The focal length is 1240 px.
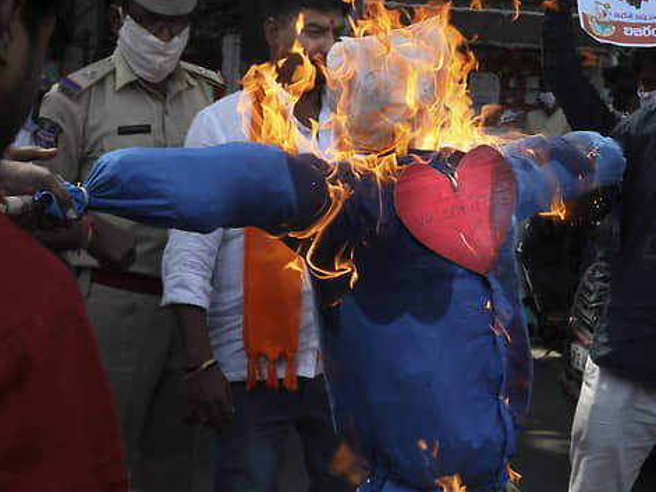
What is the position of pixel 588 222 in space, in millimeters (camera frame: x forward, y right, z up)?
(4072, 860, 79)

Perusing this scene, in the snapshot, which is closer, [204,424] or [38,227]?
[38,227]

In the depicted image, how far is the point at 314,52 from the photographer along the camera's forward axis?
13.8ft

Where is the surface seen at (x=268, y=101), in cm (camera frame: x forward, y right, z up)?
(403, -19, 46)

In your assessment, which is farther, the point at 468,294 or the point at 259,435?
the point at 259,435

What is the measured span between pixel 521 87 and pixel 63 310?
1406cm

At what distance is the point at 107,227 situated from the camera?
101 inches

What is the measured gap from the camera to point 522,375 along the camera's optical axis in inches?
120

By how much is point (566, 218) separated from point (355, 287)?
1.19 meters

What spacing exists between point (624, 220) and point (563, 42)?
2.16 ft

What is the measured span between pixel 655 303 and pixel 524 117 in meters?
9.36

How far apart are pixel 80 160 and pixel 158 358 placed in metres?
0.74

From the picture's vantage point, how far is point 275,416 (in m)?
4.09

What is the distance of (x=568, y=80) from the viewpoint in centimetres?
425

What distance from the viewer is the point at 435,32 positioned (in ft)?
9.92

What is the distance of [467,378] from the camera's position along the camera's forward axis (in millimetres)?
2891

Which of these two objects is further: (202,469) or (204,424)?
(202,469)

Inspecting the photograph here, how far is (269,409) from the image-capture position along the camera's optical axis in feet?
13.4

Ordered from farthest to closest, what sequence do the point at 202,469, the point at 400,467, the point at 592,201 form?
the point at 202,469 > the point at 592,201 > the point at 400,467

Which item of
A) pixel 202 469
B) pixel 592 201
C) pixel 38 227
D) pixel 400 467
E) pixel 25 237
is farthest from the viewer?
pixel 202 469

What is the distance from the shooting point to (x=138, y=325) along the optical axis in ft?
14.3

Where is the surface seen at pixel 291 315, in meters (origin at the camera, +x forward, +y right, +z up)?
(4.05, -0.12, -0.23)

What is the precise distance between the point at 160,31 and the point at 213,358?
1.33 metres
